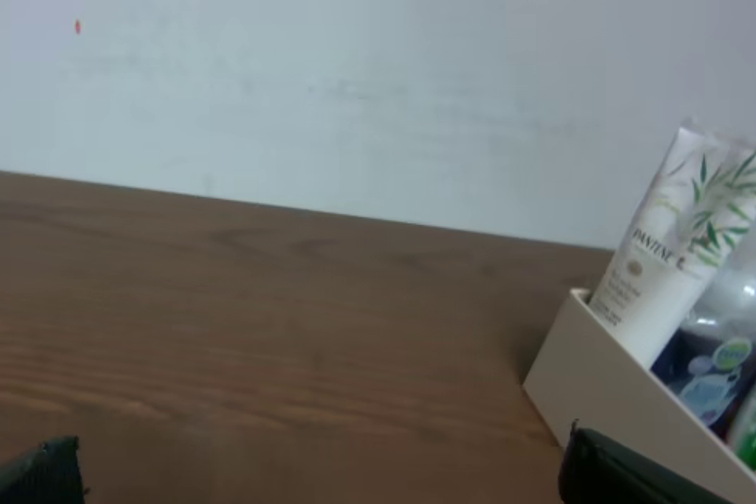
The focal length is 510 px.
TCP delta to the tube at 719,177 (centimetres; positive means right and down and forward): [21.6, -0.5, 19.1]
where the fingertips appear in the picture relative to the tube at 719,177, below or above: below
